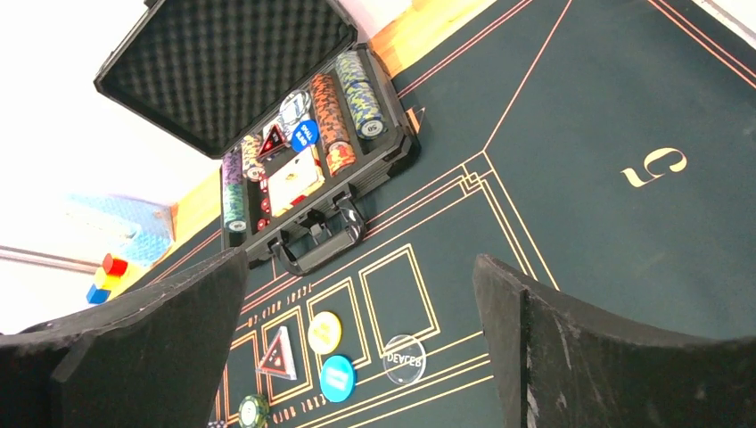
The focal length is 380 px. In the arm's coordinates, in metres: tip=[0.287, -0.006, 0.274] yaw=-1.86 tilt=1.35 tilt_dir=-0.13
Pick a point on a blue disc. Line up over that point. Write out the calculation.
Blue disc: pixel (337, 374)
Where the gripper would land: (533, 328)
Error right in the picture ~ -0.223 m
Error up in the picture ~ -0.035 m
Picture right, in the arm's axes = (cos(yaw), sin(yaw)) = (cos(-1.86), sin(-1.86)) = (-0.285, -0.958)
Picture up, in the arm's axes = (-sin(yaw), cos(yaw)) = (0.958, -0.285)
Move = error right * picture right + error up * picture up = -0.223 * (-0.285, -0.958) + (-0.035) * (0.958, -0.285) = (0.030, 0.224) m
Goal = tip + move = (0.287, -0.006) + (0.030, 0.224) = (0.317, 0.218) m
Length of the move = sqrt(0.030**2 + 0.224**2) = 0.226 m
Already lined up (within 0.02 m)? 0.226 >= 0.02, so no
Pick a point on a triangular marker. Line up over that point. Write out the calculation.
Triangular marker: pixel (276, 363)
Where the gripper would land: (533, 328)
Error right in the picture ~ -0.323 m
Error up in the picture ~ -0.021 m
Picture right, in the arm's axes = (cos(yaw), sin(yaw)) = (cos(-1.86), sin(-1.86)) = (-0.285, -0.958)
Picture up, in the arm's axes = (-sin(yaw), cos(yaw)) = (0.958, -0.285)
Move = error right * picture right + error up * picture up = -0.323 * (-0.285, -0.958) + (-0.021) * (0.958, -0.285) = (0.072, 0.315) m
Goal = tip + move = (0.287, -0.006) + (0.072, 0.315) = (0.359, 0.309) m
Length of the move = sqrt(0.072**2 + 0.315**2) = 0.323 m
Already lined up (within 0.02 m)? 0.323 >= 0.02, so no
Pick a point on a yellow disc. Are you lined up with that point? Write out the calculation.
Yellow disc: pixel (324, 332)
Where the gripper would land: (533, 328)
Error right in the picture ~ -0.247 m
Error up in the picture ~ 0.014 m
Picture right, in the arm's axes = (cos(yaw), sin(yaw)) = (cos(-1.86), sin(-1.86)) = (-0.285, -0.958)
Picture up, in the arm's axes = (-sin(yaw), cos(yaw)) = (0.958, -0.285)
Move = error right * picture right + error up * picture up = -0.247 * (-0.285, -0.958) + 0.014 * (0.958, -0.285) = (0.084, 0.233) m
Goal = tip + move = (0.287, -0.006) + (0.084, 0.233) = (0.371, 0.227) m
Length of the move = sqrt(0.084**2 + 0.233**2) = 0.248 m
Lined up (within 0.02 m)? 0.248 >= 0.02, so no
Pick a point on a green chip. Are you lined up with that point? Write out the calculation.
Green chip: pixel (253, 407)
Where the gripper would land: (533, 328)
Error right in the picture ~ -0.349 m
Error up in the picture ~ -0.073 m
Picture right, in the arm's axes = (cos(yaw), sin(yaw)) = (cos(-1.86), sin(-1.86)) = (-0.285, -0.958)
Picture up, in the arm's axes = (-sin(yaw), cos(yaw)) = (0.958, -0.285)
Move = error right * picture right + error up * picture up = -0.349 * (-0.285, -0.958) + (-0.073) * (0.958, -0.285) = (0.030, 0.355) m
Goal = tip + move = (0.287, -0.006) + (0.030, 0.355) = (0.317, 0.349) m
Length of the move = sqrt(0.030**2 + 0.355**2) = 0.356 m
Lined up (within 0.02 m)? 0.356 >= 0.02, so no
